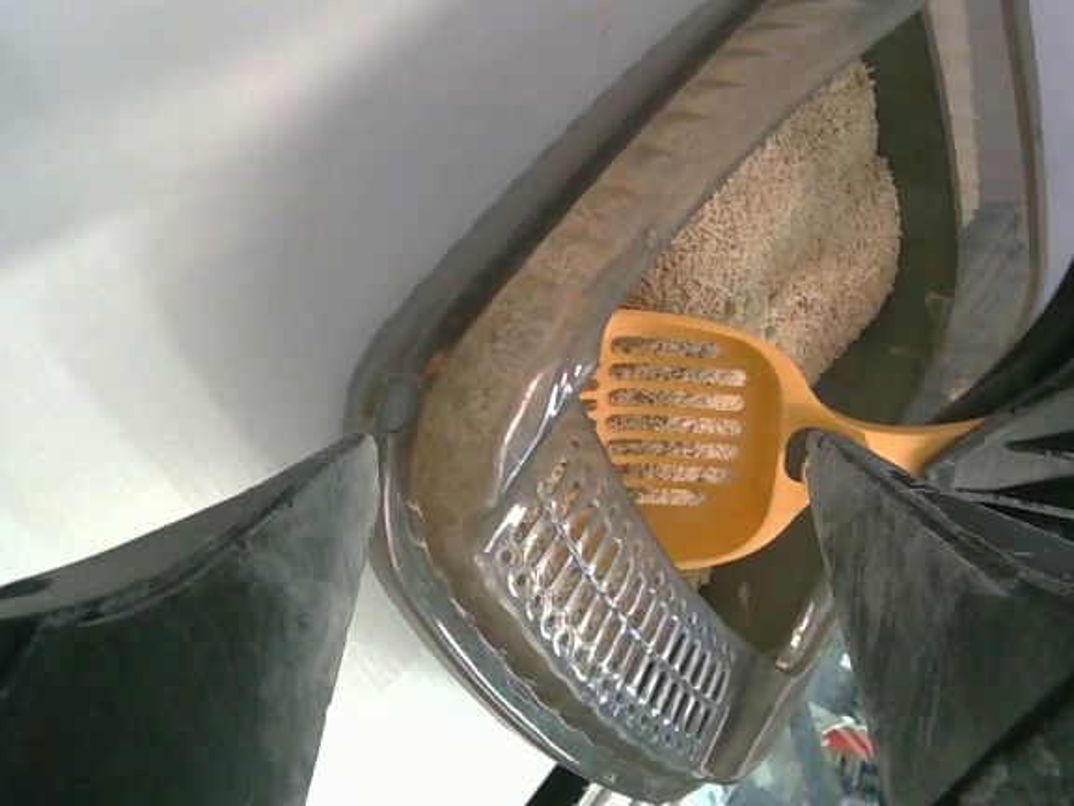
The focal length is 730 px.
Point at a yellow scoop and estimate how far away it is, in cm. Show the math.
Pixel: (694, 403)
Edge pixels: (721, 563), (795, 366)
Span in pixels = √((795 − 721)² + (563 − 366)²) = 210 px
True span ≈ 8.3 cm
Depth = focal length × true span / span in pixels = 730 × 8.3 / 210 = 28.9 cm
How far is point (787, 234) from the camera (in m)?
0.367
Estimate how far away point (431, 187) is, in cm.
24.0
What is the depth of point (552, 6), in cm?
26.5
